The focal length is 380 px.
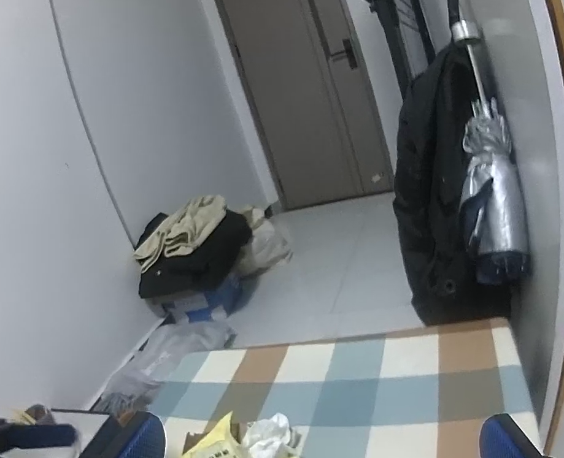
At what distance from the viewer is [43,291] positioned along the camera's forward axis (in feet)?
3.48

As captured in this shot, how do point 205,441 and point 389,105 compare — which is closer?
point 205,441

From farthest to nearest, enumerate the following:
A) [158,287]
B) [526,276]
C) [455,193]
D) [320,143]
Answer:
[320,143], [158,287], [455,193], [526,276]

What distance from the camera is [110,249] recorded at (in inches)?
54.26

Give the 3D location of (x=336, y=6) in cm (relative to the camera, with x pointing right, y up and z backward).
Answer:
(29.8, 148.9, -216.7)

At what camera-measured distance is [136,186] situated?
1584mm

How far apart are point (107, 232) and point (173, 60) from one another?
1148 millimetres

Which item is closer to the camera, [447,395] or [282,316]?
[447,395]

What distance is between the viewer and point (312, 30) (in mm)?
2282

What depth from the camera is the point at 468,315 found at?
471mm

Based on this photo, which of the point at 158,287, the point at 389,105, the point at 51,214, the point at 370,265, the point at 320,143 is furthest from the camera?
the point at 320,143

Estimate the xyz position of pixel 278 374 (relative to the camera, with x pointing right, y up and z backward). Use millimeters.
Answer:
(-5, -170, -420)

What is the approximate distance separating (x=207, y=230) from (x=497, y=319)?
3.851ft

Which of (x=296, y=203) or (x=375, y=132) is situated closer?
(x=375, y=132)

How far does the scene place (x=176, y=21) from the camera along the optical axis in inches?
79.81

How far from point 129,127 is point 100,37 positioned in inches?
18.93

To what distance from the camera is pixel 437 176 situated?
0.47 m

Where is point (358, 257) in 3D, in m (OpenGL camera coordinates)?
(0.343, -0.127, -1.682)

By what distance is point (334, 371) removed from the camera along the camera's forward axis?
0.40m

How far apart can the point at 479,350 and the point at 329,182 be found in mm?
2373

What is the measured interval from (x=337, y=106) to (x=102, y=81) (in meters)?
1.51

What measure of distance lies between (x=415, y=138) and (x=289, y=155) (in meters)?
2.26

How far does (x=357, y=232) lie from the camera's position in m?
1.98
